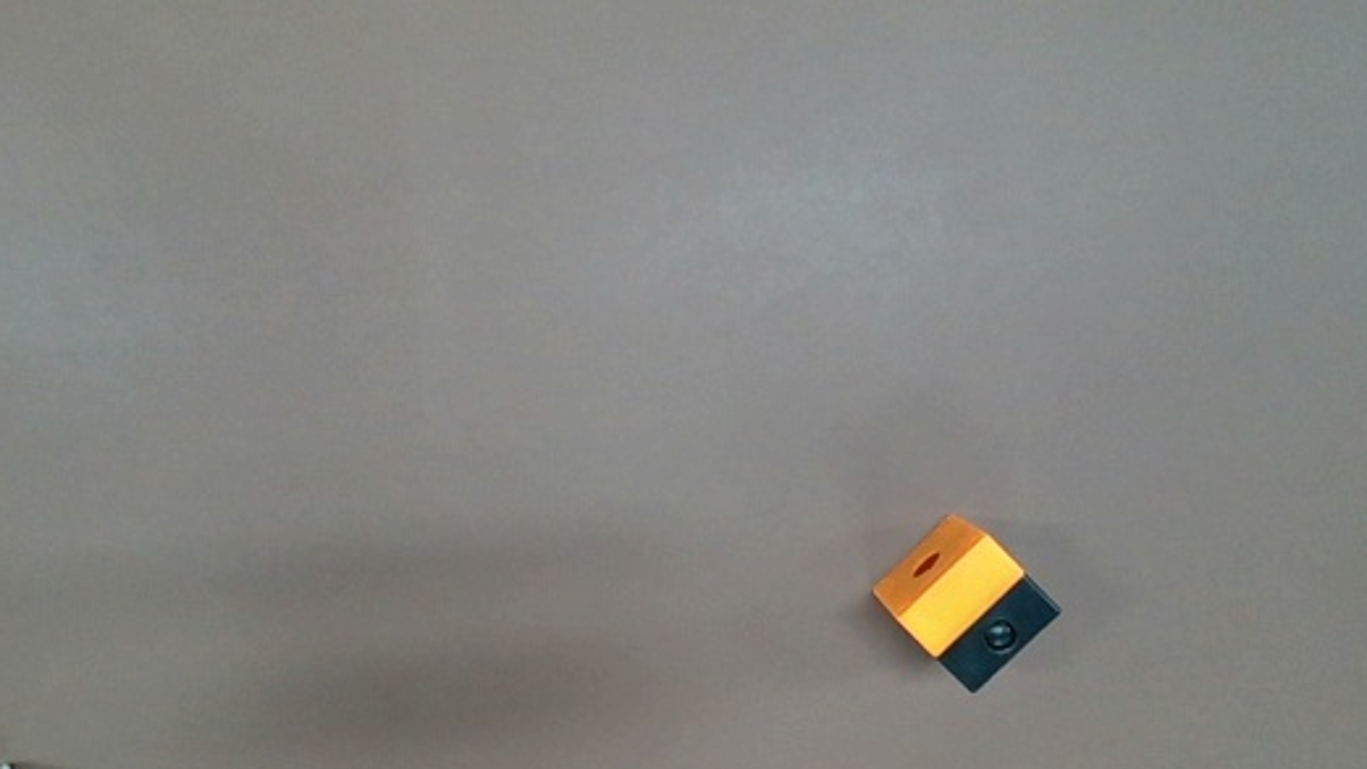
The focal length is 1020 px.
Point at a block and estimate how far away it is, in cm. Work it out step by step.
Pixel: (958, 591)
Endpoints: (916, 549), (1020, 653)
Span in the image = sqrt((1020 - 916)**2 + (653 - 549)**2) = 147 px
Actual span ~ 8.8 cm
Depth = focal length * actual span / span in the image = 1020 * 8.8 / 147 = 61.1 cm
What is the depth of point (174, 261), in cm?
63.8
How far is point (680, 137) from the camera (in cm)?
62.4
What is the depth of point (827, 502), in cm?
65.2
